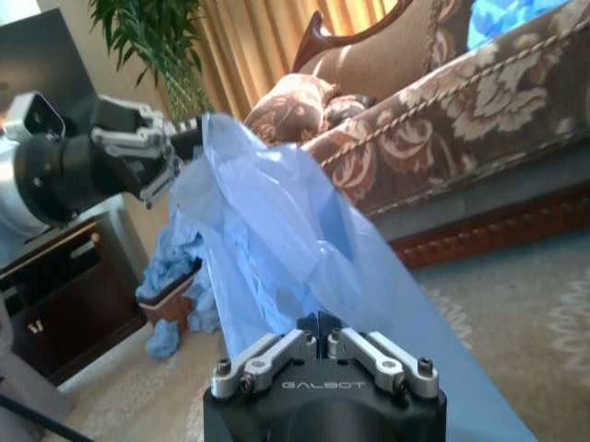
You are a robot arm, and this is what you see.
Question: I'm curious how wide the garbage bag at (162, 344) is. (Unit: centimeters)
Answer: 13.1 cm.

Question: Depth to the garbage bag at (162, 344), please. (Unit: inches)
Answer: 56.3 in.

